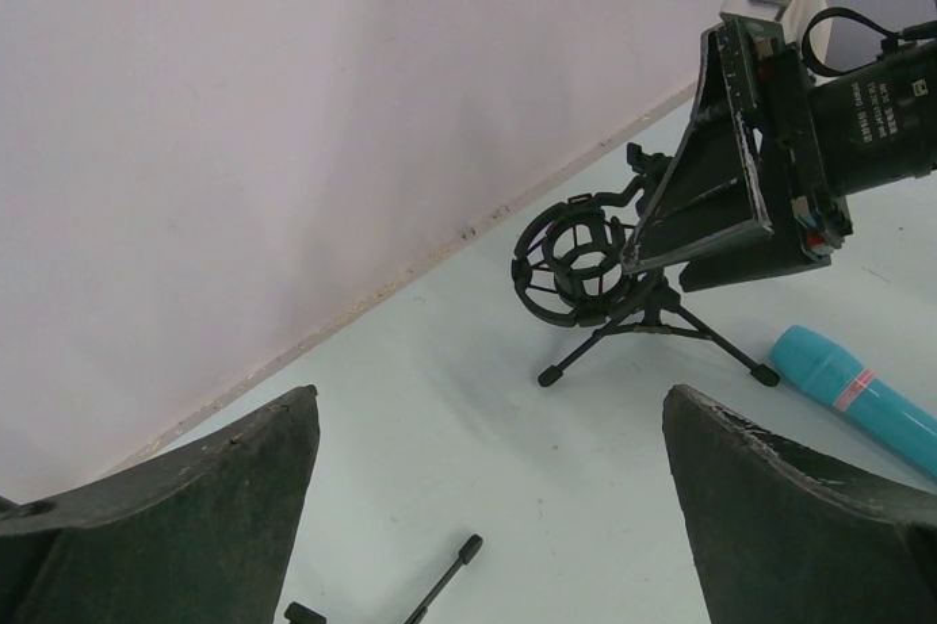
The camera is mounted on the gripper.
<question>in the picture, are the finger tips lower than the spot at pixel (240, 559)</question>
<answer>No</answer>
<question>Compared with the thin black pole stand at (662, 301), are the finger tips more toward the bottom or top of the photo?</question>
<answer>Bottom</answer>
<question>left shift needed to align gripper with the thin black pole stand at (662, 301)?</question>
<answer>No</answer>
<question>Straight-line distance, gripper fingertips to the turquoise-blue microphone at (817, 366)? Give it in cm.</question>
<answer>Approx. 39.7 cm</answer>
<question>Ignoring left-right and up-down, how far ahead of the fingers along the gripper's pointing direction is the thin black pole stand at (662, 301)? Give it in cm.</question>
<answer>Approx. 24.8 cm</answer>
